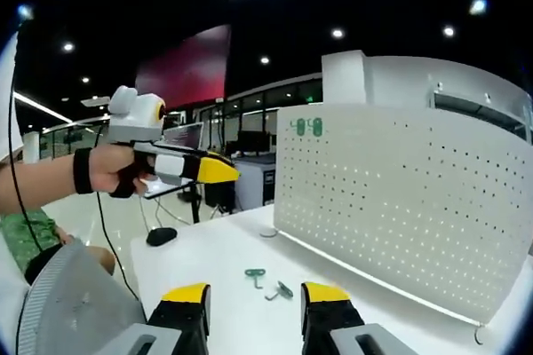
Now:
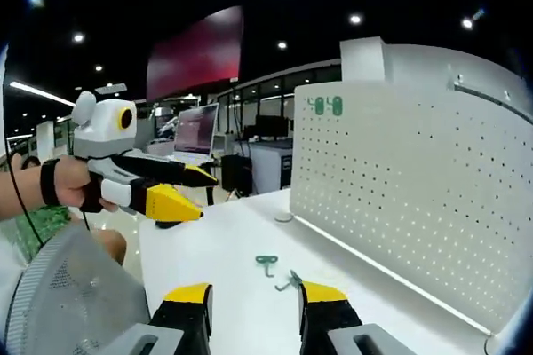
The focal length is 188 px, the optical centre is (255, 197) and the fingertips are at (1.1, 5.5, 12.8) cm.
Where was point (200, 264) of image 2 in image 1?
[191, 277]
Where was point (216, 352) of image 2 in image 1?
out of view
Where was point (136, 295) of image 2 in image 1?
[131, 309]
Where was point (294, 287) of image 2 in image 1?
[283, 296]
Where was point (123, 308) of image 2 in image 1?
[120, 321]
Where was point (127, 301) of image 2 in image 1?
[123, 314]
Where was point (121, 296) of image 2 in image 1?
[117, 309]
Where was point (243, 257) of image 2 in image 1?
[232, 271]
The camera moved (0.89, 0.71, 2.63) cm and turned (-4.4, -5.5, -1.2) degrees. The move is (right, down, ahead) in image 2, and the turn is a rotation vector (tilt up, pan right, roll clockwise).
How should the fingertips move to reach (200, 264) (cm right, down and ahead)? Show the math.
Same point in image 1: (191, 277)
Lens distortion: too large to triangulate
Depth ≈ 35.0 cm
Right of the camera ≈ -11.0 cm
Down from the camera ≈ 13.4 cm
Offset = (right, down, depth) - fingertips = (-11.0, 13.4, 35.0) - (1.1, 5.5, 12.8) = (-12.1, 7.9, 22.2) cm
Between the fingers? no
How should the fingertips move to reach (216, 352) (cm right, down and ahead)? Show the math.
Same point in image 1: out of view, so can't triangulate
Depth ≈ 17.9 cm
Right of the camera ≈ -5.1 cm
Down from the camera ≈ 20.4 cm
Offset = (right, down, depth) - fingertips = (-5.1, 20.4, 17.9) - (1.1, 5.5, 12.8) = (-6.2, 14.9, 5.1) cm
Between the fingers? no
